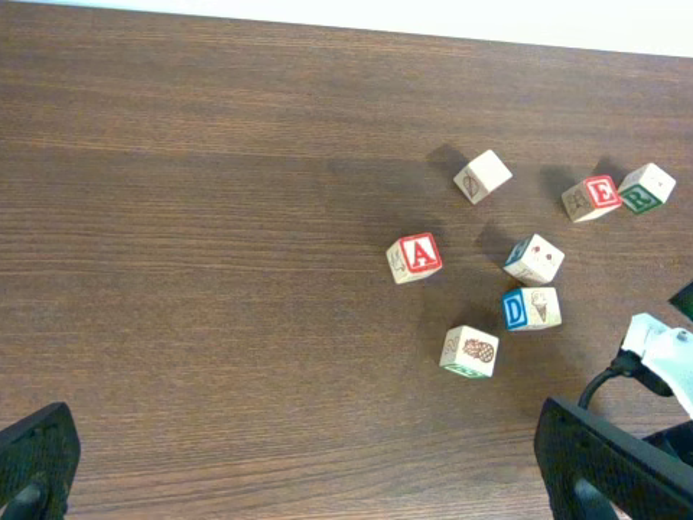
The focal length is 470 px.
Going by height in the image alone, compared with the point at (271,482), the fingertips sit higher.
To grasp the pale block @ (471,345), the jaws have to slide right.
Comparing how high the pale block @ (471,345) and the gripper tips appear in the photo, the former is higher.
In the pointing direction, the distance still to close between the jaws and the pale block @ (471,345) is 219 millimetres.
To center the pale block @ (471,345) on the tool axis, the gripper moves 122 millimetres right and 141 millimetres down.
